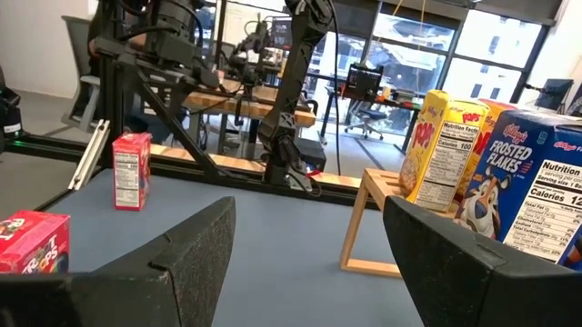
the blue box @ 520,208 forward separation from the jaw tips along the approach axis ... 7.4cm.
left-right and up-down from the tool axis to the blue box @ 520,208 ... Right: 14.1cm / down: 4.0cm.
